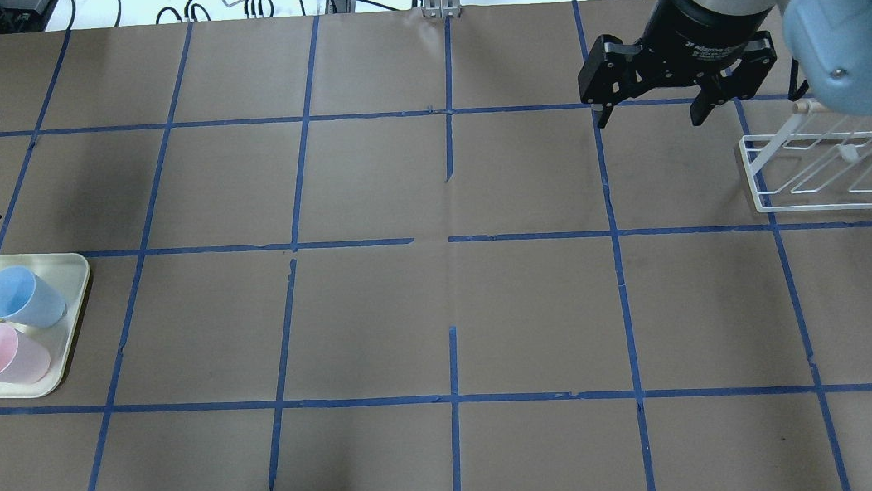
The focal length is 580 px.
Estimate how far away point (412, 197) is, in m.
0.916
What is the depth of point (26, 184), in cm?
96.7
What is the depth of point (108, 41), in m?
1.095
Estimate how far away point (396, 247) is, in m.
0.882
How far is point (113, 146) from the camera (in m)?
0.988
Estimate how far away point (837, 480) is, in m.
0.719
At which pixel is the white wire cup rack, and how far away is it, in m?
(864, 164), 0.862 m
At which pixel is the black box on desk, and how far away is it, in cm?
(7, 7), 122.6 cm
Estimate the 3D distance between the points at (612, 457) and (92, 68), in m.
1.099
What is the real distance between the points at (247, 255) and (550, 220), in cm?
46.9
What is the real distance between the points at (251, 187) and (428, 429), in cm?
48.0
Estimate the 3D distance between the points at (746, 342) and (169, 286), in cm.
83.7
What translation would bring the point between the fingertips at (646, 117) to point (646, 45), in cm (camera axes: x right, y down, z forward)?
-3.9, -3.2, -10.7
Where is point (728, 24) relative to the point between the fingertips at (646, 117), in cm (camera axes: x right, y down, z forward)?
-0.1, -2.8, -15.8
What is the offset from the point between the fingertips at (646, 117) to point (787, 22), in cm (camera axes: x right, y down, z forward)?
-3.2, 1.7, -27.8
